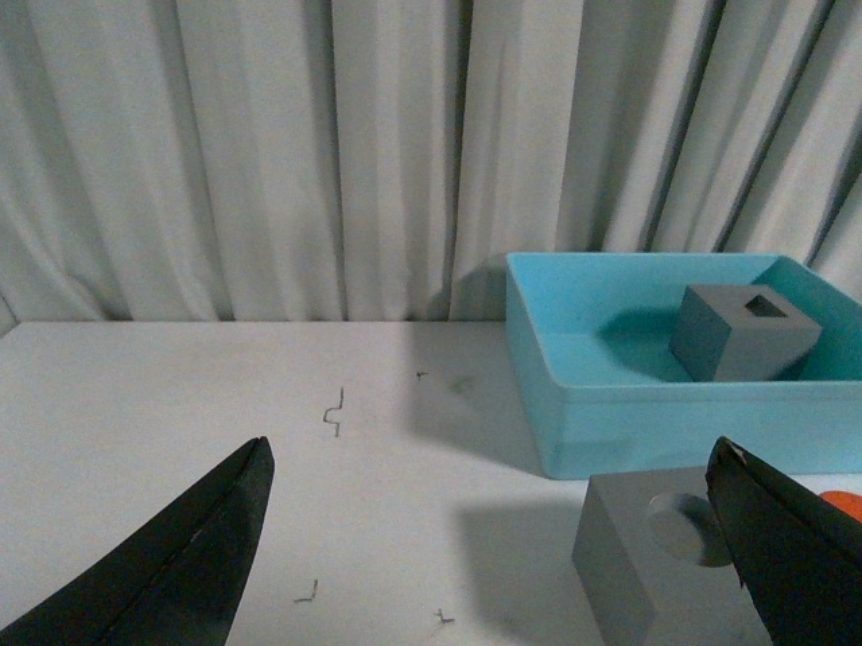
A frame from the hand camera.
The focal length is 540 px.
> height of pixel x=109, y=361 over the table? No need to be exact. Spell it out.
zero centimetres
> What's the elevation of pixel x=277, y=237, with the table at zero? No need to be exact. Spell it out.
eleven centimetres
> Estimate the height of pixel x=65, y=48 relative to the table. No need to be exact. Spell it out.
twenty-nine centimetres
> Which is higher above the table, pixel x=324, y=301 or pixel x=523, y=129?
pixel x=523, y=129
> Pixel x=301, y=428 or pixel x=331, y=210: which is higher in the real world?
pixel x=331, y=210
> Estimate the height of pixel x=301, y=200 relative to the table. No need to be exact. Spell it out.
fifteen centimetres
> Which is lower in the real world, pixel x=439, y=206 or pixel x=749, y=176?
pixel x=439, y=206
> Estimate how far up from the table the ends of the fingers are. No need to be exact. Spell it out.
twenty-six centimetres
